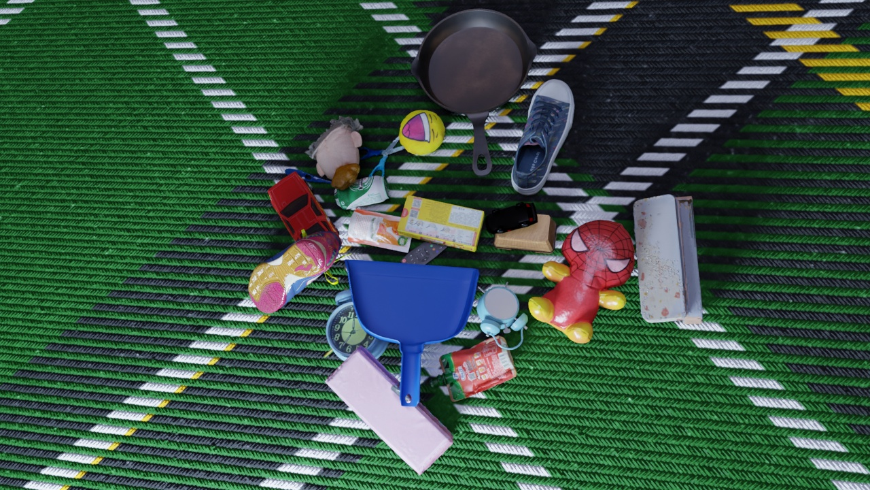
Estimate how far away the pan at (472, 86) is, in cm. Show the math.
Opposite edges: (526, 33), (473, 172)
Physical size across the line of sight ≈ 29.2 cm
Apparent size = √((526 − 473)² + (172 − 33)²) = 149 px
Focal length ≈ 620 px
Distance from the camera = focal length × physical size ÷ apparent size = 620 × 29.2 ÷ 149 = 121.5 cm
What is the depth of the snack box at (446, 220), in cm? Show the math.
Opposite edges: (401, 213), (481, 230)
Physical size across the line of sight ≈ 15.3 cm
Apparent size = √((481 − 401)² + (230 − 213)²) = 82 px
Distance from the camera = focal length × physical size ÷ apparent size = 620 × 15.3 ÷ 82 = 115.7 cm
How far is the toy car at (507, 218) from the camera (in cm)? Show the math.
Opposite edges: (483, 225), (536, 211)
Physical size across the line of sight ≈ 9.5 cm
Apparent size = √((536 − 483)² + (225 − 211)²) = 55 px
Distance from the camera = focal length × physical size ÷ apparent size = 620 × 9.5 ÷ 55 = 107.1 cm
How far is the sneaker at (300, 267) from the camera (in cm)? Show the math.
Opposite edges: (252, 301), (336, 233)
Physical size across the line of sight ≈ 20.1 cm
Apparent size = √((336 − 252)² + (301 − 233)²) = 108 px
Distance from the camera = focal length × physical size ÷ apparent size = 620 × 20.1 ÷ 108 = 115.4 cm
